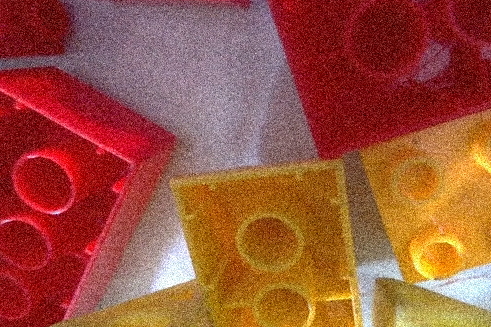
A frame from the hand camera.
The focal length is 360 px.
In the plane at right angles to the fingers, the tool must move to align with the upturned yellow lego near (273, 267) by 0.5 cm to the left and 2.3 cm up.
